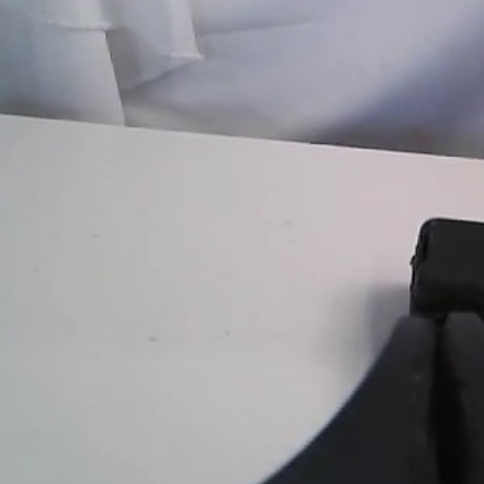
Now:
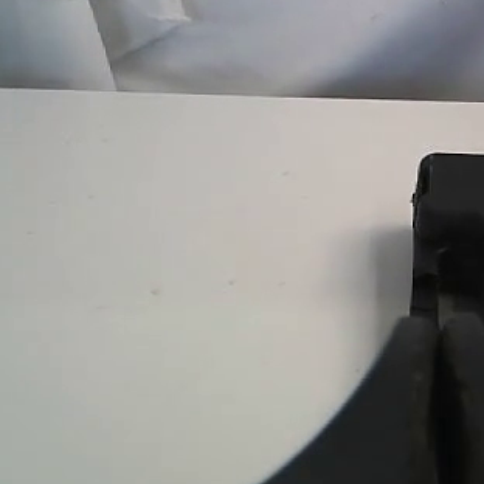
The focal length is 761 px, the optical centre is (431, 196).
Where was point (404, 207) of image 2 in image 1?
[402, 266]
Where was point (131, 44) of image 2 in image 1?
[141, 77]
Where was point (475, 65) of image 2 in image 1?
[478, 120]
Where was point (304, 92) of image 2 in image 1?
[308, 136]
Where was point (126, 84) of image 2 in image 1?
[134, 116]
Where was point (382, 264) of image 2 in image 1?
[377, 325]
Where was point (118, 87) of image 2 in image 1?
[127, 120]
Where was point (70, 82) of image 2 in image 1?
[78, 112]
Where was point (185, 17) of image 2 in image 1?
[197, 55]
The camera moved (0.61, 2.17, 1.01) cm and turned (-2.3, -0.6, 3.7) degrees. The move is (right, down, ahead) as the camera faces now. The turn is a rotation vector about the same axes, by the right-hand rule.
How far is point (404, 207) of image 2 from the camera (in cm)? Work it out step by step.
Match in image 1: (402, 266)
Lens distortion: small
Without the rotation = (402, 266) rotated by (2.3, 0.6, -3.7) degrees = (414, 237)
Parallax in y = 237 - 207 = 30 px
Pixels from centre = 237 - 196 = 41 px
Depth = (focal length × move down - pixels from centre × move ahead) / parallax = (761 × 2.17 - 41 × 1.01) / 30 = (1651.37 - 41.41) / 30 = 1609.96 / 30 = 53.7 cm
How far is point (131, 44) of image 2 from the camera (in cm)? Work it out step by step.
Match in image 1: (141, 77)
Lens distortion: small
Without the rotation = (141, 77) rotated by (2.3, 0.6, -3.7) degrees = (140, 65)
Parallax in y = 65 - 44 = 21 px
Pixels from centre = 65 - 196 = -131 px
Depth = (focal length × move down - pixels from centre × move ahead) / parallax = (761 × 2.17 - (-131) × 1.01) / 21 = (1651.37 - (-132.31)) / 21 = 1783.68 / 21 = 84.9 cm
